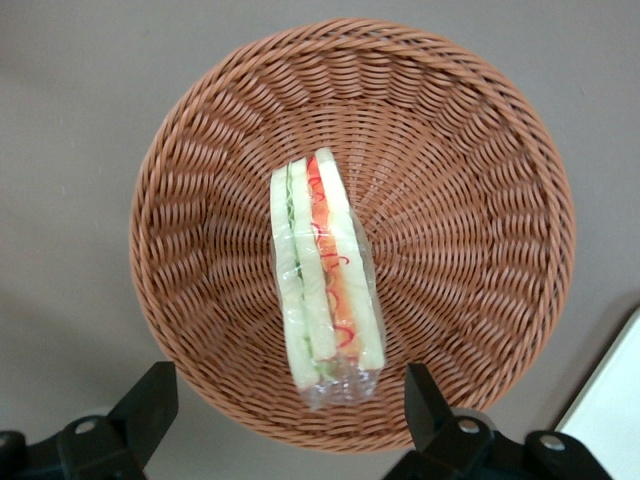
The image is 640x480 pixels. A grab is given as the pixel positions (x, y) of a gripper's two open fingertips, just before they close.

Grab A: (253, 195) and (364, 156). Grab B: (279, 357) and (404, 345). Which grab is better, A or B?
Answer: B

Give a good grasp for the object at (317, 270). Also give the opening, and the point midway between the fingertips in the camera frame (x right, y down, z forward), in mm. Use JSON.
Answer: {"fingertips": [[265, 330], [394, 281]], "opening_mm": 79, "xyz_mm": [3, 35, 219]}

